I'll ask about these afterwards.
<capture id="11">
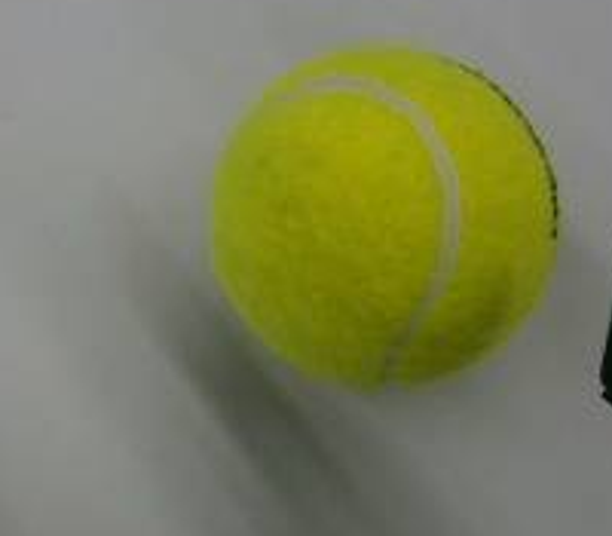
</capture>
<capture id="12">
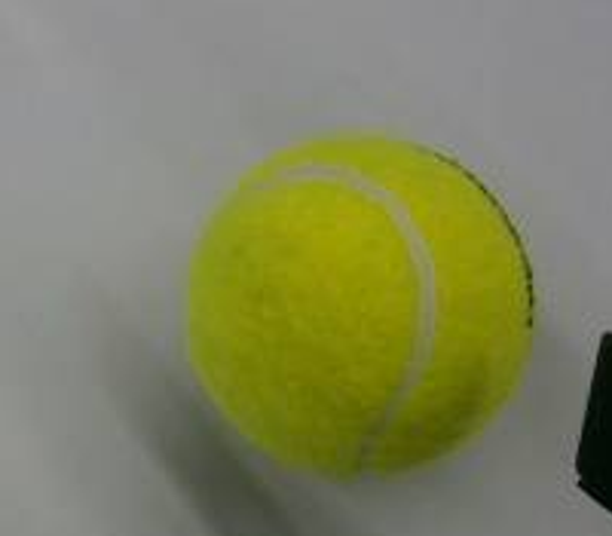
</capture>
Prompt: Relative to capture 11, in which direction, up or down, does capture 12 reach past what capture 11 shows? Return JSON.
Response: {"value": "up"}

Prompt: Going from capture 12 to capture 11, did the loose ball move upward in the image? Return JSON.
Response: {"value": "yes"}

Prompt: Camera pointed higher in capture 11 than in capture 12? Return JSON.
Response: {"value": "no"}

